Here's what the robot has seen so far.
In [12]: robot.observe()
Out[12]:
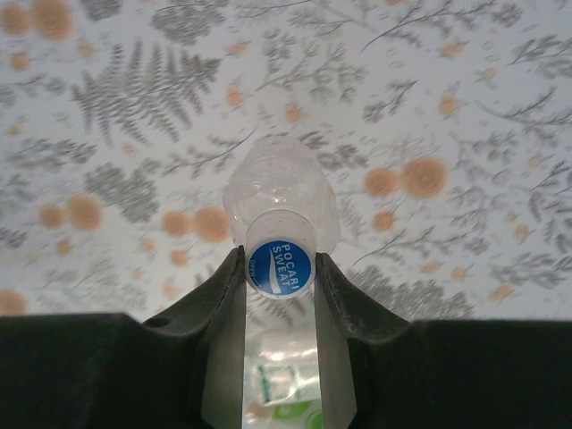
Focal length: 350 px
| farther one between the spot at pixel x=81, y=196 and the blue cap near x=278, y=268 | The spot at pixel x=81, y=196 |
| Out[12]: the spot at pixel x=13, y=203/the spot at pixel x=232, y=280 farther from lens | The spot at pixel x=13, y=203 |
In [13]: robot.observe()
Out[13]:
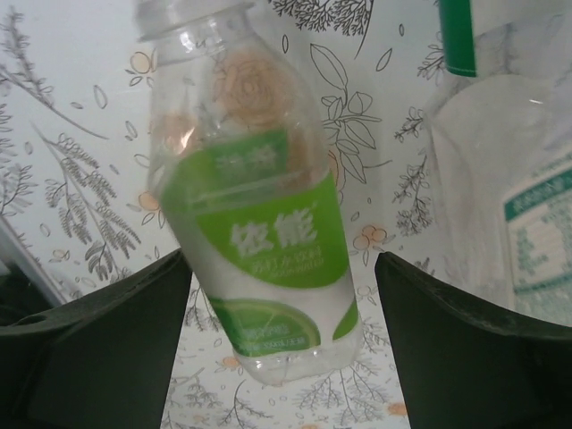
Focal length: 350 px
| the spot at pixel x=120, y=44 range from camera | 12.9 cm |
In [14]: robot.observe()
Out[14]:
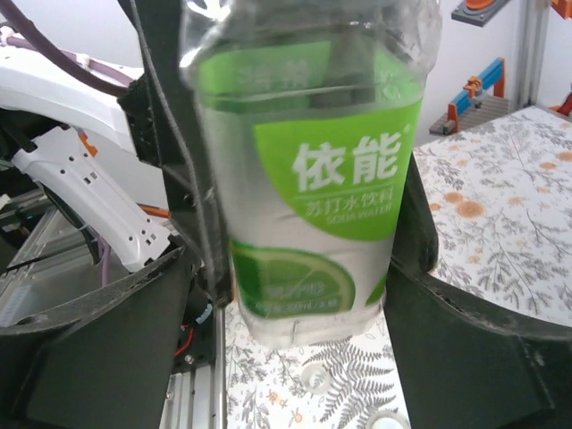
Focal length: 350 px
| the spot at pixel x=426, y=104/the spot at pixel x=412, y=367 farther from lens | The spot at pixel x=426, y=104 |
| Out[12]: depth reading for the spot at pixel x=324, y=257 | 13.2 cm |
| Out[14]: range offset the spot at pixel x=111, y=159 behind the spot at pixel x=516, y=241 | 22.4 cm |
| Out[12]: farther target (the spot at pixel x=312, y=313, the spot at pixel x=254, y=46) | The spot at pixel x=312, y=313 |
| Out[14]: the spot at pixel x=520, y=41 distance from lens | 72.2 cm |
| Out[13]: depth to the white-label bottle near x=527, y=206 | 9.8 cm |
